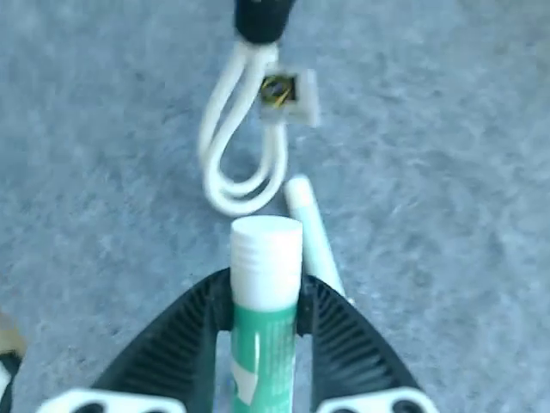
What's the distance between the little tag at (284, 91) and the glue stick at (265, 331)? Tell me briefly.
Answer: 8.6 cm
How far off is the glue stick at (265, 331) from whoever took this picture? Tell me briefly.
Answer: Its depth is about 11.3 cm.
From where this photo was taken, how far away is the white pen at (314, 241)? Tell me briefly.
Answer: Close to 17.7 cm.
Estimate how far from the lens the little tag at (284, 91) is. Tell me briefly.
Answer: It's about 14.6 cm away.
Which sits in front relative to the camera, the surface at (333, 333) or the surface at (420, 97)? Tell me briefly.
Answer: The nearer one is the surface at (333, 333).
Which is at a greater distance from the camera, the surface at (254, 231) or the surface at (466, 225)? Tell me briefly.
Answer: The surface at (466, 225), by depth.
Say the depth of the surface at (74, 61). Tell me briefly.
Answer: I'd estimate 19.7 cm.
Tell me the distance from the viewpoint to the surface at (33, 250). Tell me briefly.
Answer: It's about 18.4 cm away.
